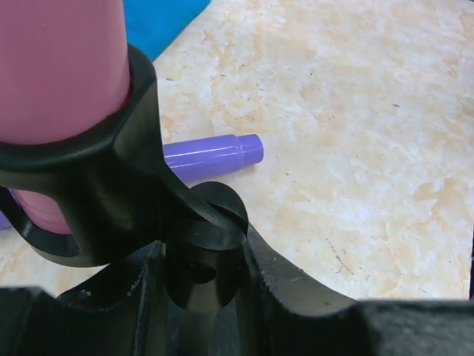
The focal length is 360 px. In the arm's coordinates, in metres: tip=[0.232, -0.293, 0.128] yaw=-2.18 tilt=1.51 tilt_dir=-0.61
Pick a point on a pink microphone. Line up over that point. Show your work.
Pink microphone: at (27, 54)
Spot straight below the gripper: (195, 311)
Gap right in the image ≈ -0.032 m
Gap up in the image ≈ -0.025 m (as if seen from straight overhead; perspective puts the point's pixel above the landing spot)
Image right, in the arm's axes = (cos(yaw), sin(yaw)) = (cos(-2.18), sin(-2.18)) = (-0.572, -0.820)
Image up, in the arm's axes = (-sin(yaw), cos(yaw)) = (0.820, -0.572)
Move = gap right * image right + gap up * image up = -0.032 * (-0.572, -0.820) + (-0.025) * (0.820, -0.572) = (-0.002, 0.041) m
Target = tip + move = (0.232, -0.293) + (-0.002, 0.041) = (0.230, -0.252) m
Length of the move = sqrt((-0.002)^2 + 0.041^2) = 0.041 m
Lined up to begin with (within 0.02 m)? 0.041 >= 0.02, so no
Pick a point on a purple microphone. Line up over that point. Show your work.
Purple microphone: at (204, 158)
Spot straight below the gripper: (195, 311)
Gap right in the image ≈ 0.005 m
Gap up in the image ≈ 0.107 m
Image right, in the arm's axes = (cos(yaw), sin(yaw)) = (cos(-2.18), sin(-2.18)) = (-0.572, -0.820)
Image up, in the arm's axes = (-sin(yaw), cos(yaw)) = (0.820, -0.572)
Move = gap right * image right + gap up * image up = 0.005 * (-0.572, -0.820) + 0.107 * (0.820, -0.572) = (0.085, -0.065) m
Target = tip + move = (0.232, -0.293) + (0.085, -0.065) = (0.317, -0.358) m
Length of the move = sqrt(0.085^2 + (-0.065)^2) = 0.107 m
Lined up to begin with (within 0.02 m)? 0.107 >= 0.02, so no
